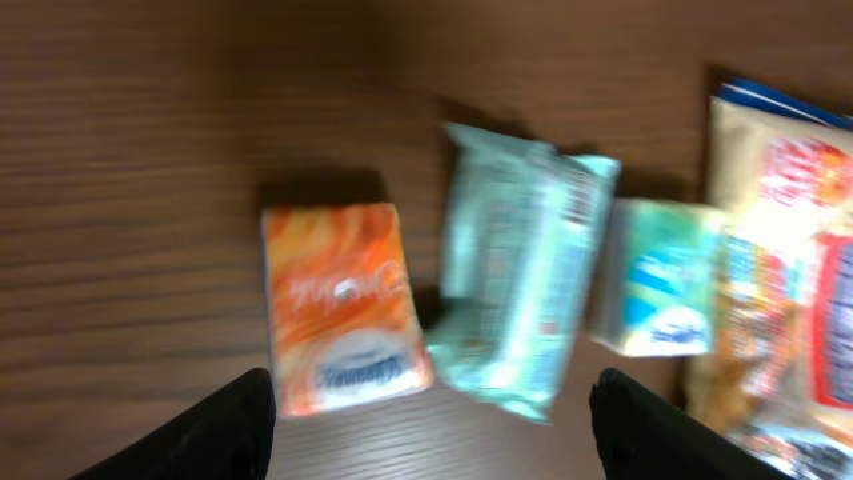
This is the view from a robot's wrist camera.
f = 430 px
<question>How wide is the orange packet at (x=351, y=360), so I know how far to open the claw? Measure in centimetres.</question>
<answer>5.2 cm</answer>
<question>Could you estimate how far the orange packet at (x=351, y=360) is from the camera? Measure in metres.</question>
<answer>0.154 m</answer>
